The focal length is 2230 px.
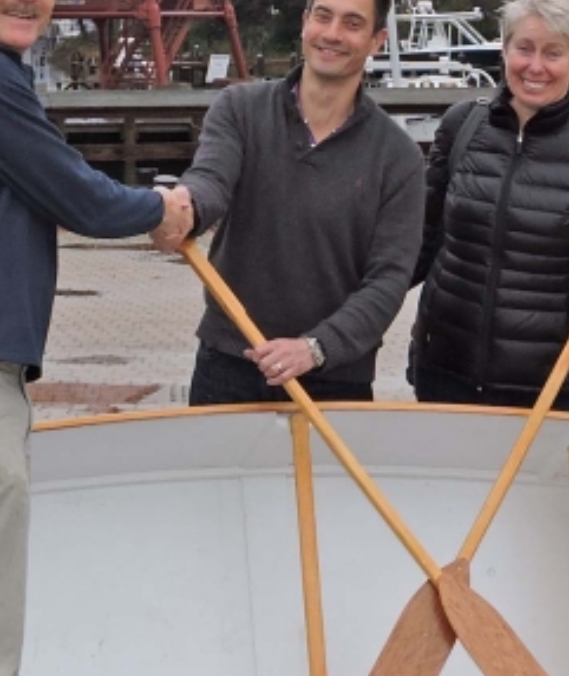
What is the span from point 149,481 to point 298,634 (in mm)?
558

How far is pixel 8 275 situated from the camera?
4.62 metres

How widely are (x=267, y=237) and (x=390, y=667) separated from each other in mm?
1069

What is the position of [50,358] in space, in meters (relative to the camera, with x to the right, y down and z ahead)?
(-1.43, 0.12, 13.69)

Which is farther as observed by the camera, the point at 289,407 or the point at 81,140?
the point at 81,140

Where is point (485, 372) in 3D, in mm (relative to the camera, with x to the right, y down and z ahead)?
(526, 89, 5894)

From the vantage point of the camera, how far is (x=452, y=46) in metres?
78.6

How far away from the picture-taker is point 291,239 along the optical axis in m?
5.44

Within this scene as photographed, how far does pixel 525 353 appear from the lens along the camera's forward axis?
5.85 metres

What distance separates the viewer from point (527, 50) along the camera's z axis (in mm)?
5711

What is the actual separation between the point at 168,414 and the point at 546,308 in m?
1.02

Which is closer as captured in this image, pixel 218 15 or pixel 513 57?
pixel 513 57

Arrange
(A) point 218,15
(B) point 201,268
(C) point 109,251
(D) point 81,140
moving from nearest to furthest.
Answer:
(B) point 201,268, (C) point 109,251, (D) point 81,140, (A) point 218,15

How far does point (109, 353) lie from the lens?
14.0 m

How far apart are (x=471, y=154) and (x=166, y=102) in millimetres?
19917

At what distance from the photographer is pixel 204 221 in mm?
5240

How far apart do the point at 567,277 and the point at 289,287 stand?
0.82 meters

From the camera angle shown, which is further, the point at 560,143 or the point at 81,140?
the point at 81,140

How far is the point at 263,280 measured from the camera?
215 inches

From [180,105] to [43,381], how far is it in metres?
13.1

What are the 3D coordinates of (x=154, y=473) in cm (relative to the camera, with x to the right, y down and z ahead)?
(-33, 35, 577)

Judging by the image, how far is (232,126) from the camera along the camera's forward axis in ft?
17.9

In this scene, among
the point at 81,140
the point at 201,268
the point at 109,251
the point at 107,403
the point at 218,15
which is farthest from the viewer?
the point at 218,15
